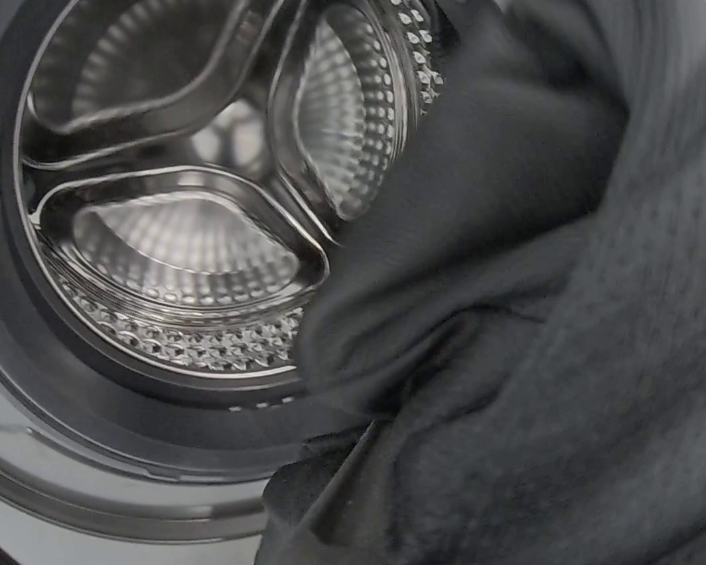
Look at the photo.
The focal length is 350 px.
In terms of distance to the camera, between the spot at 277,374 and the spot at 107,170 the larger belongs to the spot at 107,170.
In this image, the depth of the spot at 241,151 is roughly 14.9 inches.
The spot at 160,435 lies at roughly 6.9 inches from the camera.
In camera coordinates, the spot at 283,164 has a depth of 16.0 inches.
Between the spot at 345,210 and the spot at 274,439, the greater distance from the camera belongs to the spot at 345,210.
Going straight from the spot at 107,170 to the spot at 241,151 covers 6.0 inches.
